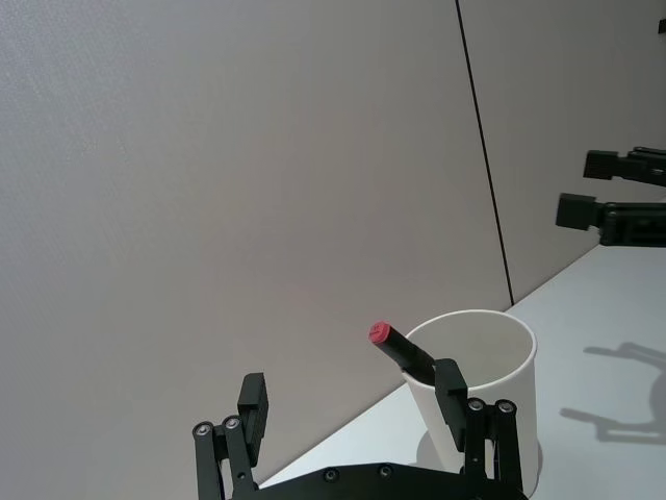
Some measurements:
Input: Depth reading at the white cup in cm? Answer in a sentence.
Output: The range from the camera to the white cup is 29.8 cm.
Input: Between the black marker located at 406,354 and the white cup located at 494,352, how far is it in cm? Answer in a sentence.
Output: The vector from the white cup located at 494,352 to the black marker located at 406,354 has a length of 8.5 cm.
